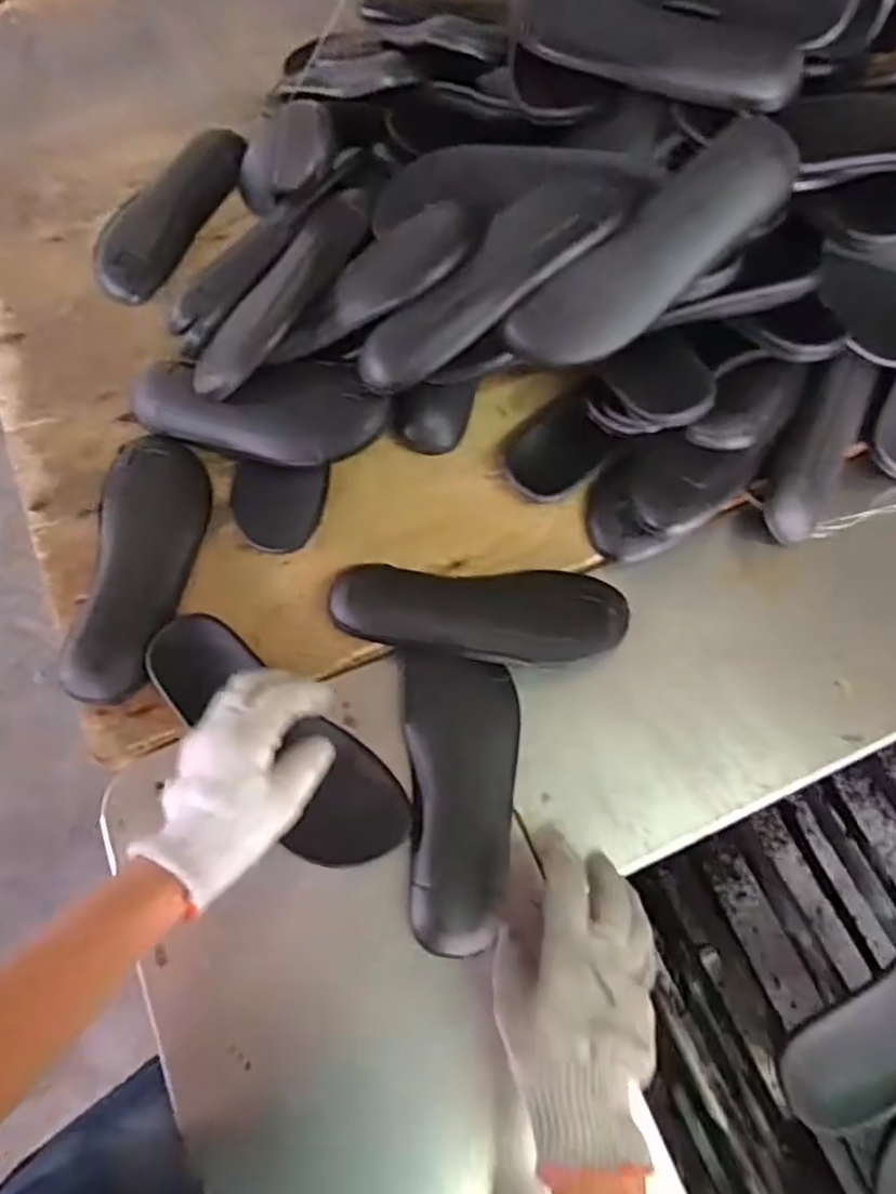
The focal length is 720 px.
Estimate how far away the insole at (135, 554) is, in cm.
62.0
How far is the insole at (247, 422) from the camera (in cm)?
65.3
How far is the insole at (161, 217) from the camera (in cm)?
77.7
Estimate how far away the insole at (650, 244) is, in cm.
56.9
